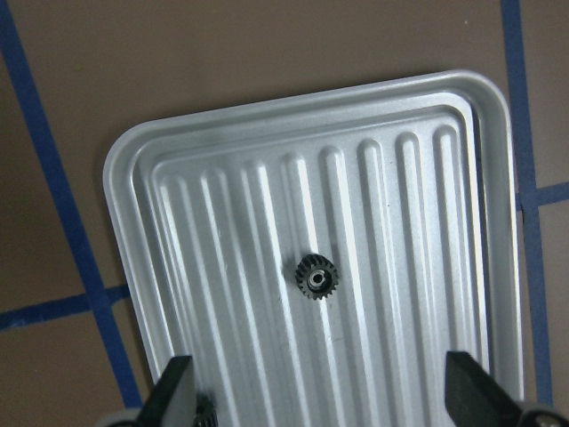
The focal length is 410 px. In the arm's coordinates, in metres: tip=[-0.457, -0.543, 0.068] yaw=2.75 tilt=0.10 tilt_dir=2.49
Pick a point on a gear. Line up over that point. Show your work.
Gear: pixel (316, 273)
Where the gripper would land: (296, 302)
Gap right in the picture ≈ 0.010 m
Gap up in the picture ≈ 0.018 m
Picture right, in the arm's axes = (cos(yaw), sin(yaw)) = (cos(2.75), sin(2.75)) = (-0.924, 0.382)
Picture up, in the arm's axes = (-sin(yaw), cos(yaw)) = (-0.382, -0.924)
Move = gap right × picture right + gap up × picture up = 0.010 × (-0.924, 0.382) + 0.018 × (-0.382, -0.924) = (-0.016, -0.013) m
New position = tip + move = (-0.457, -0.543) + (-0.016, -0.013) = (-0.473, -0.556) m
Length of the move = √((-0.016)² + (-0.013)²) = 0.021 m
Lined up already (within 0.02 m)? 0.021 ≥ 0.02, so no
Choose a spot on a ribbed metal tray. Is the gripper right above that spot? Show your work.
Ribbed metal tray: pixel (386, 178)
Where the gripper would land: (296, 302)
Gap right in the picture ≈ 0.048 m
Gap up in the picture ≈ 0.066 m
Picture right, in the arm's axes = (cos(yaw), sin(yaw)) = (cos(2.75), sin(2.75)) = (-0.924, 0.382)
Picture up, in the arm's axes = (-sin(yaw), cos(yaw)) = (-0.382, -0.924)
Move = gap right × picture right + gap up × picture up = 0.048 × (-0.924, 0.382) + 0.066 × (-0.382, -0.924) = (-0.070, -0.043) m
New position = tip + move = (-0.457, -0.543) + (-0.070, -0.043) = (-0.527, -0.586) m
Length of the move = √((-0.070)² + (-0.043)²) = 0.082 m
Lined up (within 0.02 m)? 0.082 ≥ 0.02, so no
